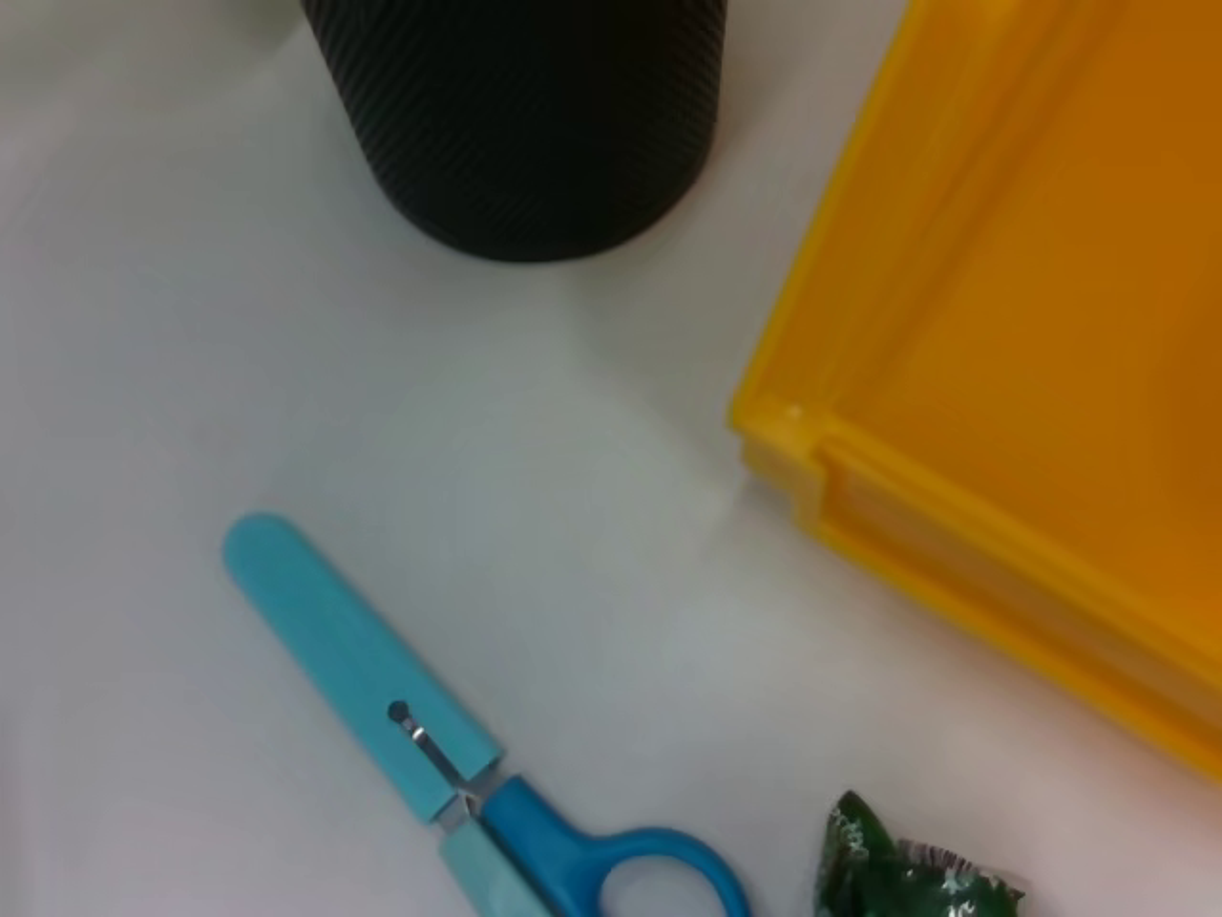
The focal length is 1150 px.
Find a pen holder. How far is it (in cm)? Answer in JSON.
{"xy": [518, 115], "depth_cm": 20.1}
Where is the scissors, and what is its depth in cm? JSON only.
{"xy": [461, 767], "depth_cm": 20.7}
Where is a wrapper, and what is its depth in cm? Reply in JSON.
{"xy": [898, 870], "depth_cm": 19.0}
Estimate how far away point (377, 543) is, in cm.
22.5
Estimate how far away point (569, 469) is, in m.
0.23
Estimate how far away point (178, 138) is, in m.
0.26
